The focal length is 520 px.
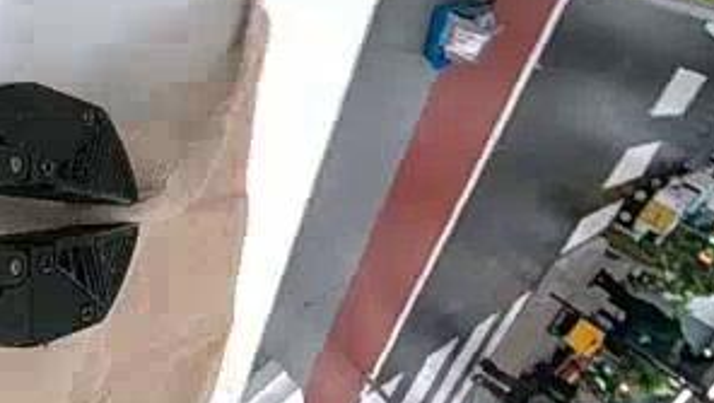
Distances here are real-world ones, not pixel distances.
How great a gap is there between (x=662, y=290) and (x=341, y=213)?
294.67 inches

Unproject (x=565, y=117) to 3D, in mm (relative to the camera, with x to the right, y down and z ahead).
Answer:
(1436, -584, 3760)

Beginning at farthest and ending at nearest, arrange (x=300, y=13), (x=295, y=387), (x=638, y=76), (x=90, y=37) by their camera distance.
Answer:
1. (x=638, y=76)
2. (x=295, y=387)
3. (x=300, y=13)
4. (x=90, y=37)

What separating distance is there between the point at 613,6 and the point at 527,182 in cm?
125.3

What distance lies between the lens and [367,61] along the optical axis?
1.864 meters

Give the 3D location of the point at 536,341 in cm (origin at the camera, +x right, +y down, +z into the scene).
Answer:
(260.3, 204.8, 779.3)

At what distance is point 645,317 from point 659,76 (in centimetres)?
296.1

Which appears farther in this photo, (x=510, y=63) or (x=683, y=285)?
(x=683, y=285)

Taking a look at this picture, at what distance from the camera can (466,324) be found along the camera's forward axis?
4874 millimetres

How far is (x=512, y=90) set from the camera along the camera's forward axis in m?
2.893

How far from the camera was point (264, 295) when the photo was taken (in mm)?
618

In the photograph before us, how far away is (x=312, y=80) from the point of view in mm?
484

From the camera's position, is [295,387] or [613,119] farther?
[613,119]

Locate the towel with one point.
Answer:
[174, 290]

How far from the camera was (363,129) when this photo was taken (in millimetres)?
2059

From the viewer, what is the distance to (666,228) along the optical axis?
7660mm

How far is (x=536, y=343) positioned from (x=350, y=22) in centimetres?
815.9

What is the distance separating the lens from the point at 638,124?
5541 mm
